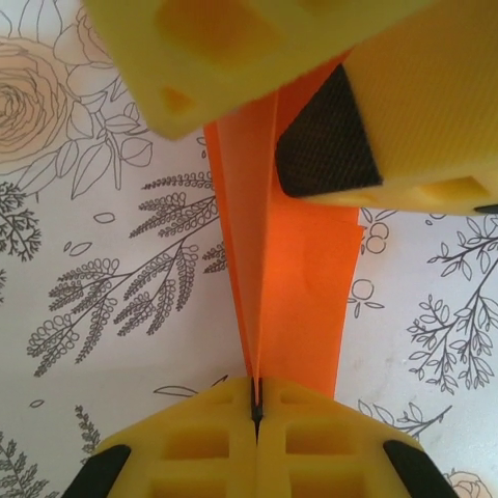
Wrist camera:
* **remaining stroke from the jaw tips to the orange paper at <291, 248>:** 0.026 metres
* **the orange paper at <291, 248> sideways correction:** 0.009 metres to the right
* **in-hand camera vertical offset from the tool axis to the orange paper at <291, 248>:** 0.026 metres up
